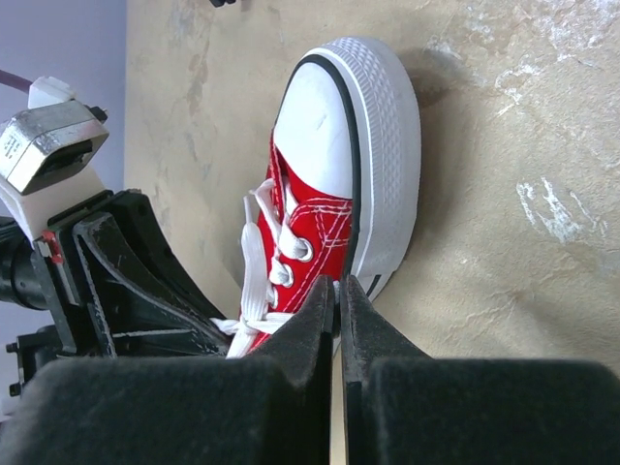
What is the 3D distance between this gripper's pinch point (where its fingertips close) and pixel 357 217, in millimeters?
25

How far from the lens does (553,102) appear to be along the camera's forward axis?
12.4cm

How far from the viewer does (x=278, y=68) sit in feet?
0.856

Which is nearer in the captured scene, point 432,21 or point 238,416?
point 238,416

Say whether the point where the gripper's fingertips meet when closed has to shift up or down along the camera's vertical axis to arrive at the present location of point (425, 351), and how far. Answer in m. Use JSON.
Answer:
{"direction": "down", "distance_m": 0.034}

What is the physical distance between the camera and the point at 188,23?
38.3 centimetres

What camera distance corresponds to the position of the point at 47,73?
1.987 feet

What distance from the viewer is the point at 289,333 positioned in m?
0.092

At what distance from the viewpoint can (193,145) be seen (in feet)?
1.307

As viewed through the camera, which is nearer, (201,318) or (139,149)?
(201,318)

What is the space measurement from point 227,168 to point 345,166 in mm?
207

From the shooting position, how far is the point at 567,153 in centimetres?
12.2

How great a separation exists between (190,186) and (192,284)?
0.160 meters

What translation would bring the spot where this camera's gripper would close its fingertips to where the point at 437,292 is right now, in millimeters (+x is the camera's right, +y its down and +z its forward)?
(43, 7, 20)

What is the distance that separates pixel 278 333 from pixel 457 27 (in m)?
0.129

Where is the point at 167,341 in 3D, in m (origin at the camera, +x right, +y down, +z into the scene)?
(-0.091, 0.070, 0.275)

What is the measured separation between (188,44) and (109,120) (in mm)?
346

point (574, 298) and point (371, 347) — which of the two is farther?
point (574, 298)

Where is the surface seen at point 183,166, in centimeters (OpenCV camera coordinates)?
(-12.5, -6.6, 42.9)

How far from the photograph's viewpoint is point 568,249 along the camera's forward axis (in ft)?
0.407

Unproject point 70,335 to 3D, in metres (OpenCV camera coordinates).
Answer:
(-0.142, 0.062, 0.259)

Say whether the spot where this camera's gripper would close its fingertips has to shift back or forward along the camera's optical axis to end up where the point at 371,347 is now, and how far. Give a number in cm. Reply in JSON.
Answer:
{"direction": "back", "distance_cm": 6.7}

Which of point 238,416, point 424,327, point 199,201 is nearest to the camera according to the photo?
point 238,416

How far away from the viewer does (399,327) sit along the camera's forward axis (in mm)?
190

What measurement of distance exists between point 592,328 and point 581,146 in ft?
0.180

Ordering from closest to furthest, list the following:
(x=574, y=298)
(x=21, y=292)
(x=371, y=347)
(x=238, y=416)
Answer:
(x=238, y=416)
(x=371, y=347)
(x=574, y=298)
(x=21, y=292)
